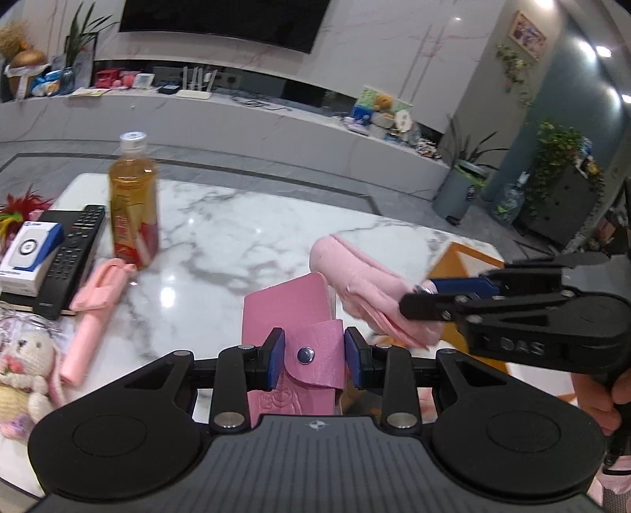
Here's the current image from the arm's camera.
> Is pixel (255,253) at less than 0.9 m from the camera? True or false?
true
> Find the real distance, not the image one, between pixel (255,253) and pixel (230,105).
approximately 1.3 m
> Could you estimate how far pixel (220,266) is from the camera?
approximately 0.4 m
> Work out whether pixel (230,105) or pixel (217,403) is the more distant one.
pixel (230,105)
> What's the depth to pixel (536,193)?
approximately 2.2 m
